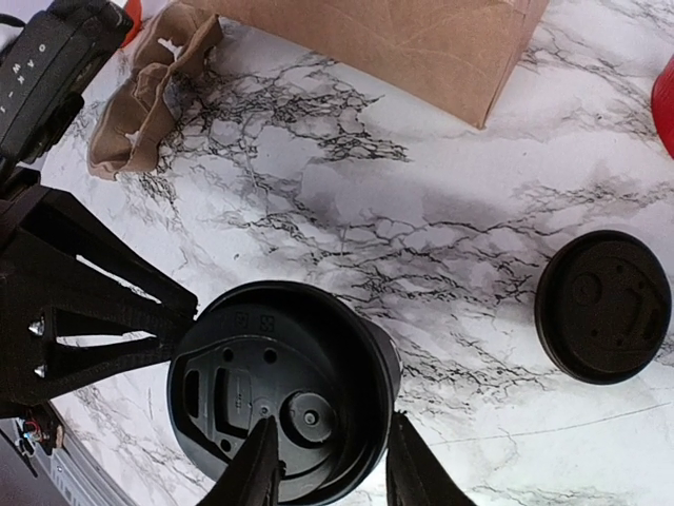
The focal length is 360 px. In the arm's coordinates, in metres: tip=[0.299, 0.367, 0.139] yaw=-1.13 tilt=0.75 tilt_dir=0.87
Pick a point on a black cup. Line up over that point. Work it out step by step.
Black cup: at (277, 350)
Where the gripper would land: (341, 427)
Gap right in the image ≈ -0.021 m
Gap up in the image ≈ 0.023 m
Image right, in the arm's axes = (cos(yaw), sin(yaw)) = (cos(-1.13), sin(-1.13)) = (0.427, -0.904)
Image up, in the arm's axes = (-sin(yaw), cos(yaw)) = (0.904, 0.427)
Move = gap right · image right + gap up · image up = -0.021 · (0.427, -0.904) + 0.023 · (0.904, 0.427) = (0.012, 0.029) m
New position = tip + move = (0.299, 0.367) + (0.012, 0.029) = (0.311, 0.396) m
Length of the move = √(0.012² + 0.029²) = 0.031 m
Already lined up (within 0.02 m)? 0.031 ≥ 0.02, so no
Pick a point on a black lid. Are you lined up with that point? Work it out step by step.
Black lid: at (605, 295)
Where the gripper would land: (341, 427)
Gap right in the image ≈ 0.119 m
Gap up in the image ≈ 0.038 m
Image right, in the arm's axes = (cos(yaw), sin(yaw)) = (cos(-1.13), sin(-1.13)) = (0.427, -0.904)
Image up, in the arm's axes = (-sin(yaw), cos(yaw)) = (0.904, 0.427)
Move = gap right · image right + gap up · image up = 0.119 · (0.427, -0.904) + 0.038 · (0.904, 0.427) = (0.085, -0.091) m
New position = tip + move = (0.299, 0.367) + (0.085, -0.091) = (0.384, 0.276) m
Length of the move = √(0.085² + (-0.091)²) = 0.125 m
Lined up (within 0.02 m)? 0.125 ≥ 0.02, so no
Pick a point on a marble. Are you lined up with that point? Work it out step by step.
Marble: at (305, 171)
Where the gripper would land: (341, 427)
Gap right in the image ≈ -0.066 m
Gap up in the image ≈ 0.143 m
Image right, in the arm's axes = (cos(yaw), sin(yaw)) = (cos(-1.13), sin(-1.13)) = (0.427, -0.904)
Image up, in the arm's axes = (-sin(yaw), cos(yaw)) = (0.904, 0.427)
Move = gap right · image right + gap up · image up = -0.066 · (0.427, -0.904) + 0.143 · (0.904, 0.427) = (0.101, 0.121) m
New position = tip + move = (0.299, 0.367) + (0.101, 0.121) = (0.400, 0.488) m
Length of the move = √(0.101² + 0.121²) = 0.158 m
Lined up (within 0.02 m)? 0.158 ≥ 0.02, so no
